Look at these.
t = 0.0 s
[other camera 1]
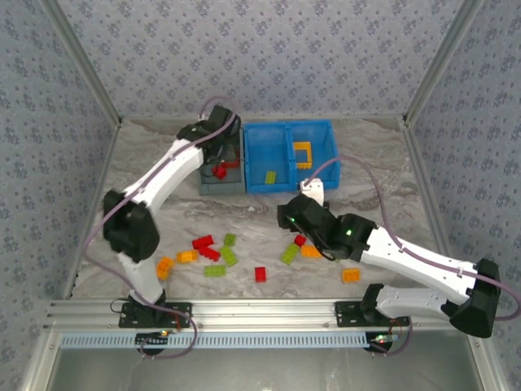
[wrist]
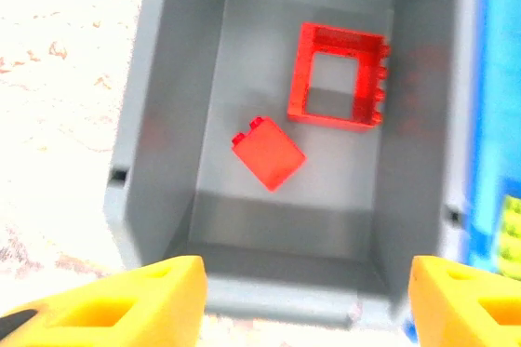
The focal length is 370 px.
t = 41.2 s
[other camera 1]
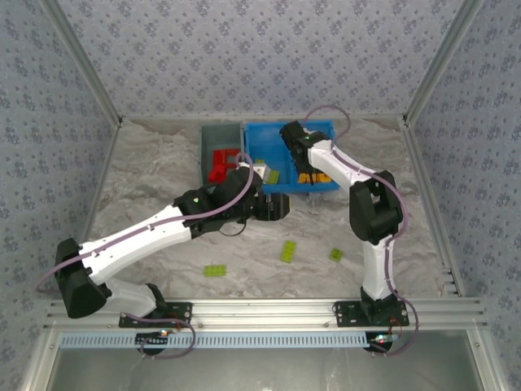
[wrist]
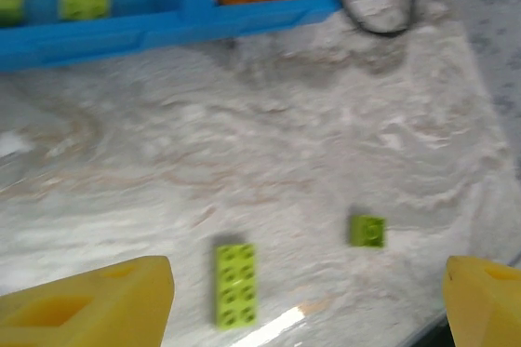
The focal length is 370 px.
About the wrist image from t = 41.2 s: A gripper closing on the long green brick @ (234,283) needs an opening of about 0.03m.
